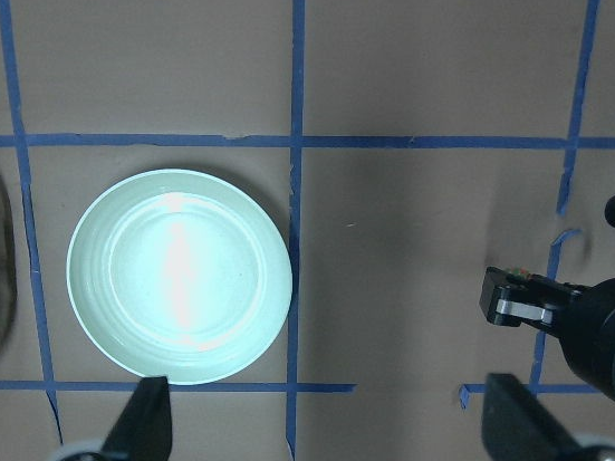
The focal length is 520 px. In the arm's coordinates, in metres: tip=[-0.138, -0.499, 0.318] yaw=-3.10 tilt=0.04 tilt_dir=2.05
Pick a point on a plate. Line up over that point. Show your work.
Plate: at (179, 270)
Where the gripper would land: (302, 219)
Offset right in the picture ≈ -0.112 m
Offset up in the picture ≈ -0.044 m
Picture right, in the arm's axes = (cos(yaw), sin(yaw)) = (cos(-3.10), sin(-3.10)) = (-0.999, -0.042)
Picture up, in the arm's axes = (-sin(yaw), cos(yaw)) = (0.042, -0.999)
Move = offset right × picture right + offset up × picture up = -0.112 × (-0.999, -0.042) + (-0.044) × (0.042, -0.999) = (0.110, 0.049) m
Goal = tip + move = (-0.138, -0.499) + (0.110, 0.049) = (-0.028, -0.450) m
Distance to move = √(0.110² + 0.049²) = 0.120 m
Lined up already (within 0.02 m)? 0.120 ≥ 0.02, so no
